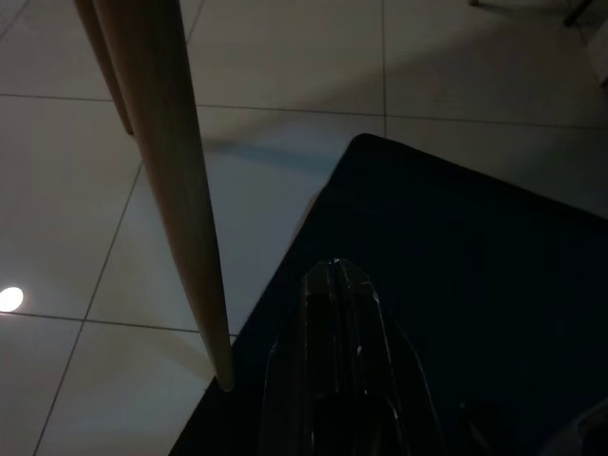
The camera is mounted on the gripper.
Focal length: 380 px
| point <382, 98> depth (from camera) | 38.6 in. |
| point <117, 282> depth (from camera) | 29.6 in. |
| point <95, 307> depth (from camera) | 28.7 in. |
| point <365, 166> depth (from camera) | 34.6 in. |
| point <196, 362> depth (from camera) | 26.6 in. |
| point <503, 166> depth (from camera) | 34.7 in. |
